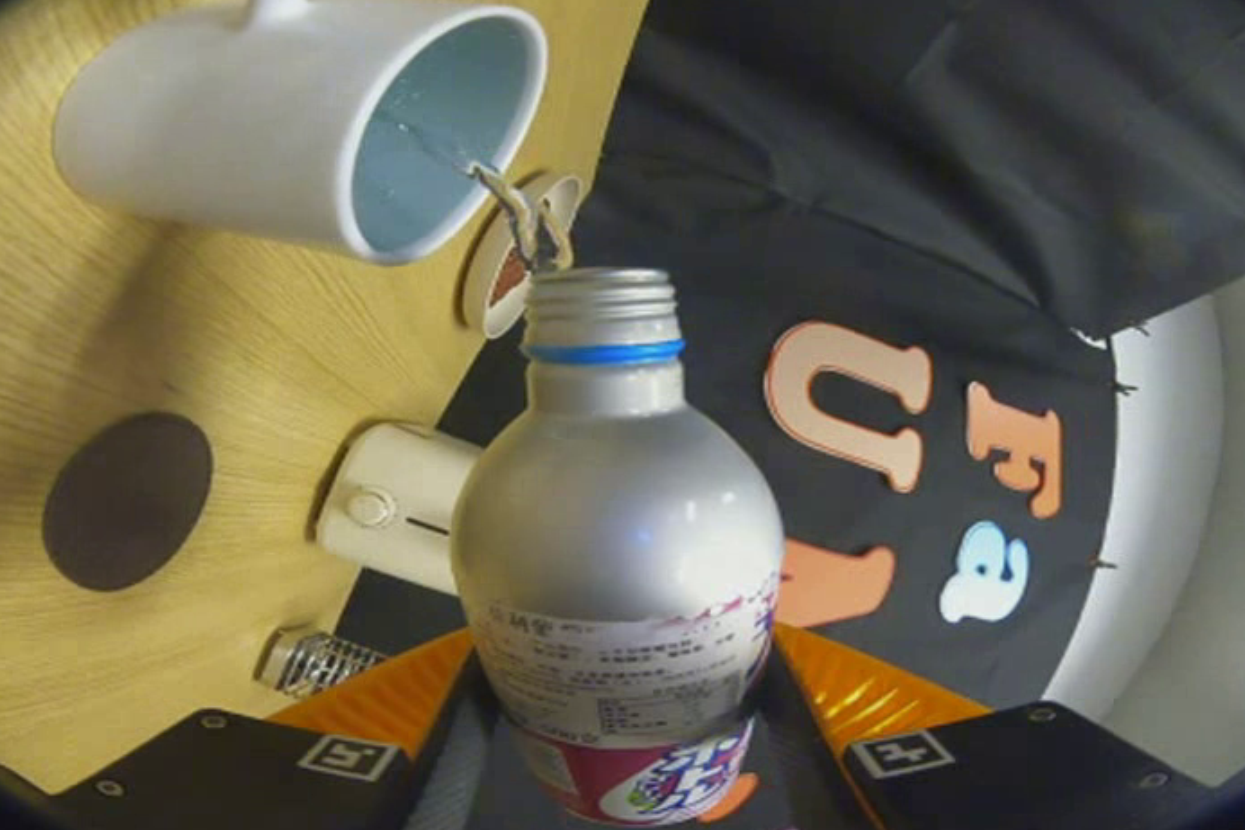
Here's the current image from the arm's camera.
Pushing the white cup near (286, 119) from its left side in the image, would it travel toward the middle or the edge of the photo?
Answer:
The middle
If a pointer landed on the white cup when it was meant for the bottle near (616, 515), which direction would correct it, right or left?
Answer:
Right
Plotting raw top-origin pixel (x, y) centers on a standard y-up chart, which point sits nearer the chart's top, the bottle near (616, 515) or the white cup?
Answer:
The bottle
